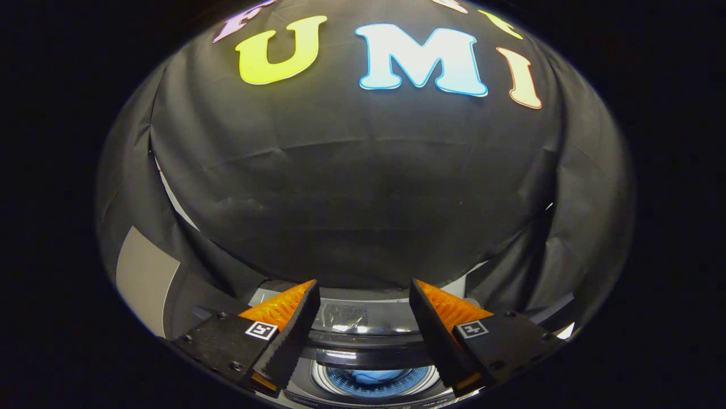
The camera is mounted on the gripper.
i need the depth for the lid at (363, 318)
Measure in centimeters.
Relative to the camera, the lid at (363, 318) sits at a depth of 28.3 cm.
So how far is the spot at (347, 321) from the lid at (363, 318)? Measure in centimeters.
The estimated distance from the lid at (363, 318) to the spot at (347, 321) is 3.0 cm.
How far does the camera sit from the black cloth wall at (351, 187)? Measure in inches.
Seen from the camera, the black cloth wall at (351, 187) lies at a depth of 24.1 in.
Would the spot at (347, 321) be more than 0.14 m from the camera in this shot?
yep
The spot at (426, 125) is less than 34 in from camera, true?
yep
